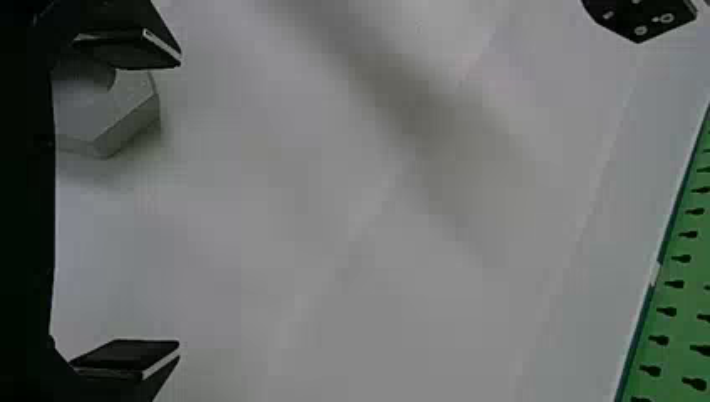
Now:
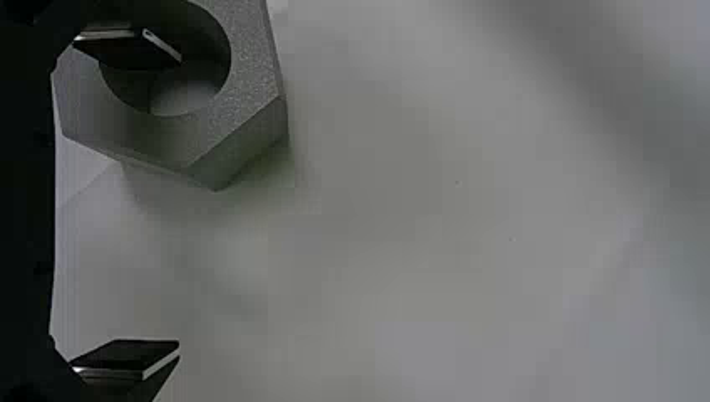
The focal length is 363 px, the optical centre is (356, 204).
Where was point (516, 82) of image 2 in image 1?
[322, 81]
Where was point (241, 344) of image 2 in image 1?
[134, 267]
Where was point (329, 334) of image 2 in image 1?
[200, 254]
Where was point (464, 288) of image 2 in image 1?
[293, 218]
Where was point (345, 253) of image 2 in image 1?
[208, 199]
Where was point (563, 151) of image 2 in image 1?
[354, 127]
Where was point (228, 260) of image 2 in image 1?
[117, 209]
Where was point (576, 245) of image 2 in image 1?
[364, 186]
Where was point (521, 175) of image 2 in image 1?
[327, 142]
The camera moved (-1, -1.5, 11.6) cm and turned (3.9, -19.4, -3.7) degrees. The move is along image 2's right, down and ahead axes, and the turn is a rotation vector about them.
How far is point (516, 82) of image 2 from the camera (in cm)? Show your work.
Match in image 1: (322, 81)
Lens distortion: small
With the camera's turn undone = (322, 81) rotated by (-3.9, 19.4, 3.7) degrees = (454, 107)
Shift in x = 454 - 516 = -62 px
Pixels from centre = 454 - 356 = 98 px
Depth = (focal length · move right - pixels from centre · move ahead) / shift = (363 · (-1) - 98 · 11.6) / (-62) = (-363 - 1136.8) / (-62) = -1499.8 / (-62) = 24.2 cm
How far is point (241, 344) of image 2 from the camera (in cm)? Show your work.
Match in image 1: (134, 267)
Lens distortion: small
With the camera's turn undone = (134, 267) rotated by (-3.9, 19.4, 3.7) degrees = (273, 274)
Shift in y = 274 - 344 = -70 px
Pixels from centre = 274 - 204 = 70 px
Depth = (focal length · move down - pixels from centre · move ahead) / shift = (363 · (-1.5) - 70 · 11.6) / (-70) = (-544.5 - 812) / (-70) = -1356.5 / (-70) = 19.4 cm
